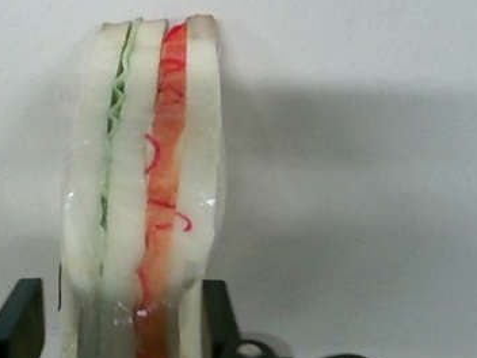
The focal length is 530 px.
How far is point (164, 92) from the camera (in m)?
0.172
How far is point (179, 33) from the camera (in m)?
0.197
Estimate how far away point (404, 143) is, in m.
0.217
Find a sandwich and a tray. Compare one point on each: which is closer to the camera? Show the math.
Sandwich: pixel (142, 208), depth ≈ 15.5 cm
Tray: pixel (404, 73), depth ≈ 21.1 cm
Depths: 15.5 < 21.1
Closer: sandwich
